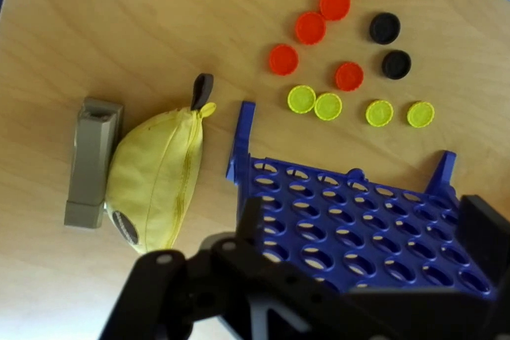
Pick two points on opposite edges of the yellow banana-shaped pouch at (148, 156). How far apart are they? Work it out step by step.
Actual span ≈ 9.1 cm
Edges: (116, 148), (198, 170)
Span in pixels = √((198 - 116)² + (170 - 148)²) = 85 px
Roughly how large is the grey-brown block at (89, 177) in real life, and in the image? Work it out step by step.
Actual span ≈ 14.0 cm
Edges: (82, 227), (102, 100)
Span in pixels = √((102 - 82)² + (227 - 100)²) = 129 px
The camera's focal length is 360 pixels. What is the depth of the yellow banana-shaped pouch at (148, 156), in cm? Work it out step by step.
Distance from the camera = focal length · actual span / span in pixels = 360 · 9.1 / 85 = 38.5 cm
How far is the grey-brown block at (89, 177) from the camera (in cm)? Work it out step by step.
Distance from the camera = focal length · actual span / span in pixels = 360 · 14.0 / 129 = 39.1 cm
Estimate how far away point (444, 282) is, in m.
0.301
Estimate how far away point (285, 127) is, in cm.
43.0
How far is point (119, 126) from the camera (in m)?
0.402
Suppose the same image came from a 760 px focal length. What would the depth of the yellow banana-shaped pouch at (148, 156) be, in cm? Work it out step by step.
Distance from the camera = focal length · actual span / span in pixels = 760 · 9.1 / 85 = 81.4 cm
